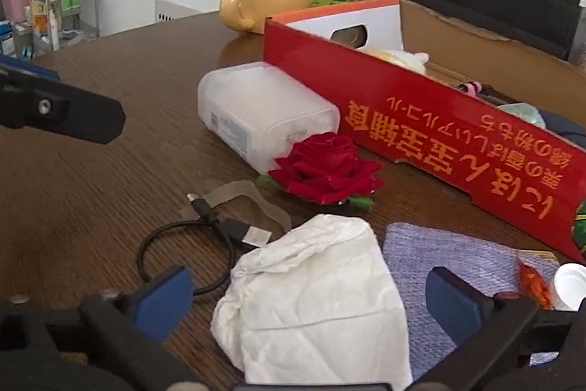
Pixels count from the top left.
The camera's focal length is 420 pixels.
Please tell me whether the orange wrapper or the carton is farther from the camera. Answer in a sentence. Depth comparison of the orange wrapper and the carton: the farther is the carton.
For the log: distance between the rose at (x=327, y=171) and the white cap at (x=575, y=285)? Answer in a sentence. The estimated distance from the white cap to the rose is 14.7 cm.
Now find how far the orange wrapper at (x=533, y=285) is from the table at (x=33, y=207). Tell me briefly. Straight-line distance, the table to the orange wrapper: 27.8 cm.
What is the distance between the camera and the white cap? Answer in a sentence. The camera sees the white cap at a depth of 17.4 cm.
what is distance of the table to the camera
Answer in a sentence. By my estimate, the table is 20.7 cm from the camera.
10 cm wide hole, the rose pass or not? yes
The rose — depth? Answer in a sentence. From the viewpoint of this photo, the rose is 22.4 cm away.
